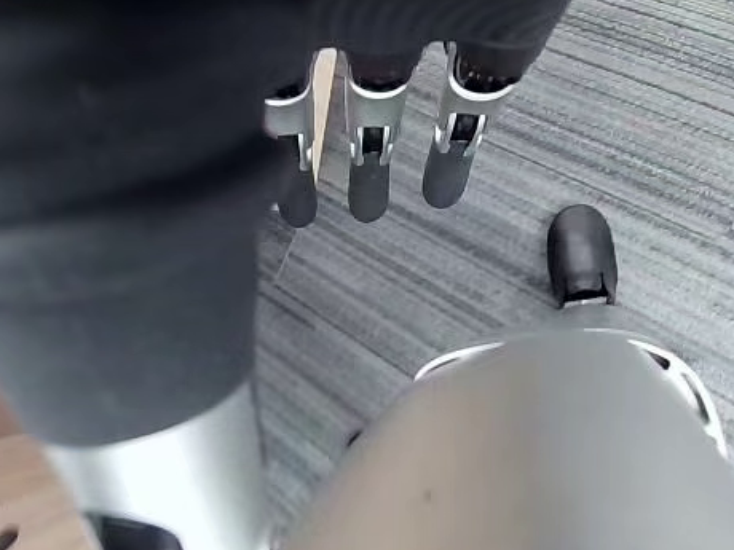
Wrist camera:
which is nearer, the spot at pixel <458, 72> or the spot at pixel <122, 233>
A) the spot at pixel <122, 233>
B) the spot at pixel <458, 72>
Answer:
A
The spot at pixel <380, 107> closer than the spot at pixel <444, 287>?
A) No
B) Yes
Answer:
B
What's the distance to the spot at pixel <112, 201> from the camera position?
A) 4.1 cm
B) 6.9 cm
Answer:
A
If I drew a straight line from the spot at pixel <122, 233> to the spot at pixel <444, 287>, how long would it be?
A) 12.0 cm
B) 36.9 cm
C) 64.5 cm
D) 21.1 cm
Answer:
C
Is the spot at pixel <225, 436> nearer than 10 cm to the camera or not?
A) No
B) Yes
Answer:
B
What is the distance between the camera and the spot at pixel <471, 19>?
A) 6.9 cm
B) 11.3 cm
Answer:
A
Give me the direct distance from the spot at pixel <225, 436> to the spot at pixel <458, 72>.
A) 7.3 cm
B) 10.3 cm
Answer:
B
